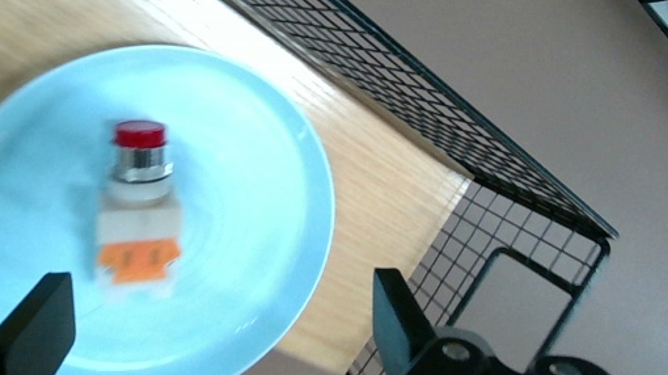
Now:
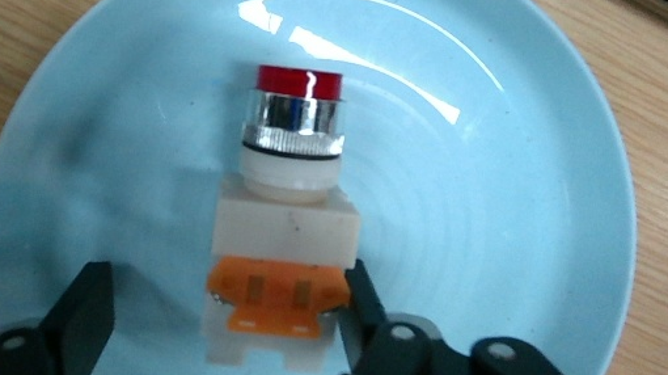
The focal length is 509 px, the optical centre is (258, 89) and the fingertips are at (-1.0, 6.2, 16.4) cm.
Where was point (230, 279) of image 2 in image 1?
[112, 256]
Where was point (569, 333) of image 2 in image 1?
[296, 269]
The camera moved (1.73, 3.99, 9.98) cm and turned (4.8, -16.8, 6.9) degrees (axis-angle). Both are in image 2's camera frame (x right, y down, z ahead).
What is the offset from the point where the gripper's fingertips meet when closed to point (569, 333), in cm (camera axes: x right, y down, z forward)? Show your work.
Match in image 1: (296, 269)
Lens distortion: small
Corrected for the turn = (296, 269) rotated by (-4.8, 16.8, -6.9) degrees = (486, 319)
Parallax in x = 486 - 569 = -83 px
Pixels from centre = 486 - 258 = 228 px
Depth = (focal length × move right - pixels from centre × move ahead) / parallax = (509 × 1.73 - 228 × 9.98) / (-83) = (880.57 - 2275.44) / (-83) = -1394.87 / (-83) = 16.8 cm
Right of the camera = (x - centre x) × depth / focal length = (569 - 258) × 16.8 / 509 = 10.3 cm
Down from the camera = (y - centre y) × depth / focal length = (333 - 89) × 16.8 / 509 = 8.1 cm
Offset = (right, down, depth) - fingertips = (10.3, 8.1, 16.8) - (-1.0, 6.2, 16.4) = (11.3, 1.9, 0.4) cm
Between the fingers? no
